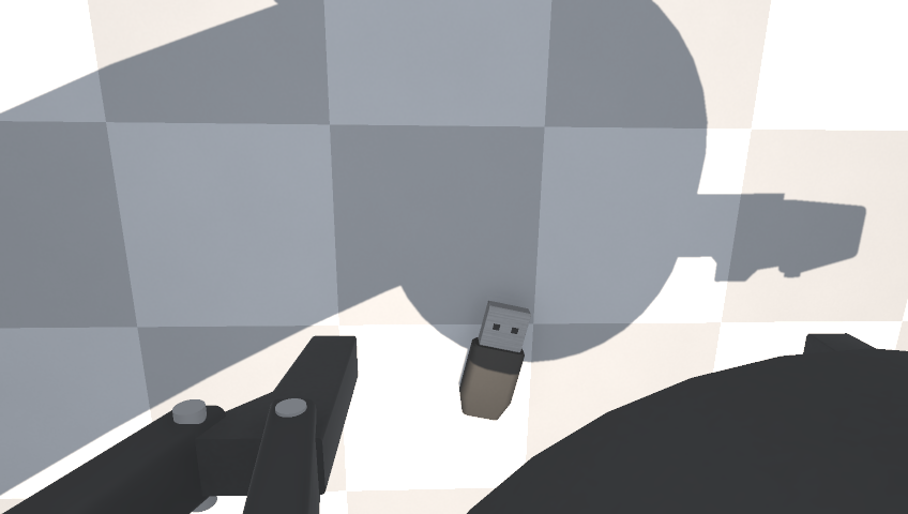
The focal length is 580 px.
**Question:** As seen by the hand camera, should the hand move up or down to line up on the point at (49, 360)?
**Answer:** Down.

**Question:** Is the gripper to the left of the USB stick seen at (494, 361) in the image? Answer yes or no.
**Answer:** No.

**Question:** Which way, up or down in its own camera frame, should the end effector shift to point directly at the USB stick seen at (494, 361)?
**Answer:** Down.

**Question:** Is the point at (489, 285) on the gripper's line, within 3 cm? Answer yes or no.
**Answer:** Yes.

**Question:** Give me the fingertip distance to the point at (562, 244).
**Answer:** 4.5 cm.

